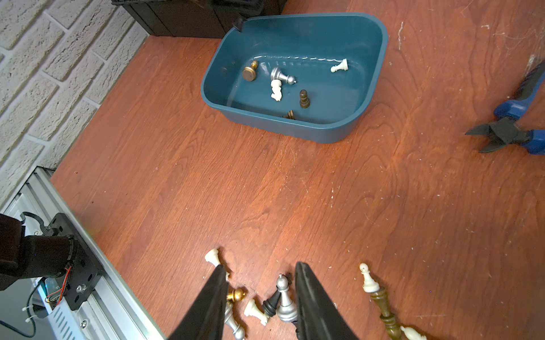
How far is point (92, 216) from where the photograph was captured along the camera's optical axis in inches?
15.36

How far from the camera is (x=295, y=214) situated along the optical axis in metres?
0.257

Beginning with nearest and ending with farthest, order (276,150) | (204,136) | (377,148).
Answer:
(377,148)
(276,150)
(204,136)

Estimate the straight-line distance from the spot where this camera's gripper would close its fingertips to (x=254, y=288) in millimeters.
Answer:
175

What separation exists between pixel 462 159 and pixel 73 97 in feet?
2.736

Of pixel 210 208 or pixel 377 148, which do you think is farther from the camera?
pixel 210 208

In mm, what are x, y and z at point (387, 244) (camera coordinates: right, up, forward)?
(138, -81, 213)

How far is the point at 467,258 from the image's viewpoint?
18.9 cm

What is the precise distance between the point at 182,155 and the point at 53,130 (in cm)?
44.6

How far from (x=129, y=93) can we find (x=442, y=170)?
641 mm

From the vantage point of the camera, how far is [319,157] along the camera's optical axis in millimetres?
271

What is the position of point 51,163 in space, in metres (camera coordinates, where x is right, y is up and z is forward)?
(-0.595, 0.010, 0.533)

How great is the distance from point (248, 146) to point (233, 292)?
196 mm

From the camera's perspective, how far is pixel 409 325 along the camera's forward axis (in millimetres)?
187

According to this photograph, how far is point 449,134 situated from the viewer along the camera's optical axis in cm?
22.8

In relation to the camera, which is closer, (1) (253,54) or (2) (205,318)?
(2) (205,318)

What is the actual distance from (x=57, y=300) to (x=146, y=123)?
338 millimetres

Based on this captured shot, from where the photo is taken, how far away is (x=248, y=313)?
0.223 m

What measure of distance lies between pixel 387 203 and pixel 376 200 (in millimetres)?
11

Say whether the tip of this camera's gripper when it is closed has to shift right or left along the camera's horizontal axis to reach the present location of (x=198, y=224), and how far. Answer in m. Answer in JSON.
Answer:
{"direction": "left", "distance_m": 0.104}

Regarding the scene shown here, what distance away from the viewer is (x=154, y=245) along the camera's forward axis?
31.7 centimetres

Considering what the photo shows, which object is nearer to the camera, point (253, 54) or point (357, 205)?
point (357, 205)

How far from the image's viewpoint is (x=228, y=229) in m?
0.281

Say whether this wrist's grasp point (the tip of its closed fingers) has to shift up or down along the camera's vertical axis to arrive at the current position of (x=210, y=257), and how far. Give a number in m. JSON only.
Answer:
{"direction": "down", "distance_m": 0.063}

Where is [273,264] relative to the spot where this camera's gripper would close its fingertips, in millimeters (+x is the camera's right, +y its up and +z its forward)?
(11, -65, 150)

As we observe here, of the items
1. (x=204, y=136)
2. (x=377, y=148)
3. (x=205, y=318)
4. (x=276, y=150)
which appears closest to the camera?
(x=205, y=318)

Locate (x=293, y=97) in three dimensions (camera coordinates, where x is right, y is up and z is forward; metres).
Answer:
(0.048, 0.107, 0.313)
